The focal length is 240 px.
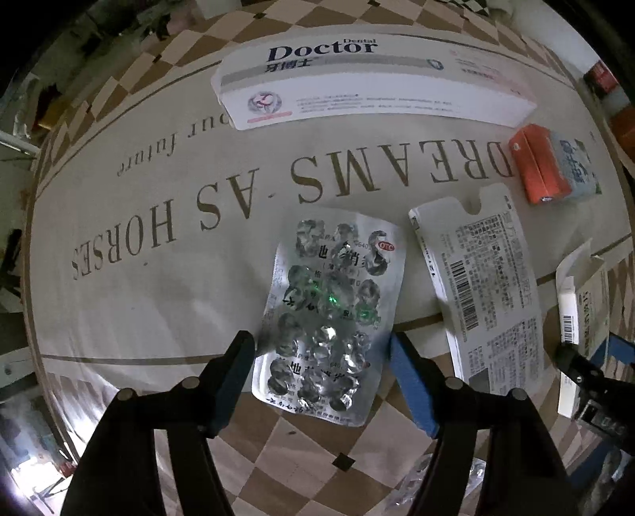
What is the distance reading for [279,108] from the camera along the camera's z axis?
13.0 centimetres

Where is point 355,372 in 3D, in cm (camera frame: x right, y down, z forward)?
(1.9, 5.6, 12.3)

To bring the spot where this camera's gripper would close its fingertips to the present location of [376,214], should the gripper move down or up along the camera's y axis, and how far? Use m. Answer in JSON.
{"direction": "up", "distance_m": 0.066}

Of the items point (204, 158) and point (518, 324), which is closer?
point (518, 324)

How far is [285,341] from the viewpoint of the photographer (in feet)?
0.415

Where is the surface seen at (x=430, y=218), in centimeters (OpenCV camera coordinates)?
(6.2, -2.9, 12.8)

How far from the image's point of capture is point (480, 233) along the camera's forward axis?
0.411 ft

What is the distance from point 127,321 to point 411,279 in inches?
7.93

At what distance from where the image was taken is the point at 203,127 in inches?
5.67

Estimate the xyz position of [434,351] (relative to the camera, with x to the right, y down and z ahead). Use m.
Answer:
(0.067, 0.048, 0.127)

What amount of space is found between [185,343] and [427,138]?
20.8 cm

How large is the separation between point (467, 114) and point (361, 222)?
0.402ft

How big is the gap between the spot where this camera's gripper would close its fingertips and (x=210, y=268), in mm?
75

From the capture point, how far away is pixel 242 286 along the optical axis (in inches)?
5.26

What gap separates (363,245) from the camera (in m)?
0.128

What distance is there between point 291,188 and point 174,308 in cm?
10.7

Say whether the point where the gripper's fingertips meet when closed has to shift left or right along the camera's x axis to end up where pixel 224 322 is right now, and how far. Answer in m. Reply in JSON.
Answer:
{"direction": "left", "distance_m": 0.056}

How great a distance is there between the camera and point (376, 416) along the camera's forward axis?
128 millimetres

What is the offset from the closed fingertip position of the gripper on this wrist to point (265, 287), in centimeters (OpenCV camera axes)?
(-3.0, -2.5, 0.2)

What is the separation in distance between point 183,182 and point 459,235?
0.182 metres

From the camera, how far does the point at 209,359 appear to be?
13.5cm

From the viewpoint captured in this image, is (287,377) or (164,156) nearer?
(287,377)

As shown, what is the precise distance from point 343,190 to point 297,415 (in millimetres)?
138

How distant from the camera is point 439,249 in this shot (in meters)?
0.127
